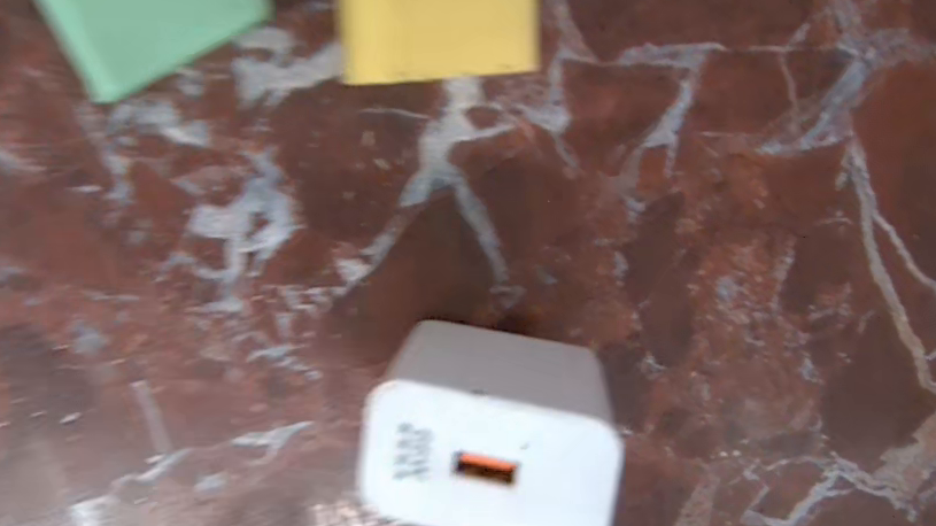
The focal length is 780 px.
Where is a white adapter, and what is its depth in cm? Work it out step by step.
Pixel: (488, 425)
Edges: (364, 414), (622, 463)
Size in pixels = sqrt((622 - 364)^2 + (463 - 414)^2) = 263 px
Actual size ≈ 5.2 cm
Depth = focal length * actual size / size in pixels = 780 * 5.2 / 263 = 15.4 cm
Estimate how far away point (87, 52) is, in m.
0.155
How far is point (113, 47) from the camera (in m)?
0.155
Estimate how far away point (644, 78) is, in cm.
20.1
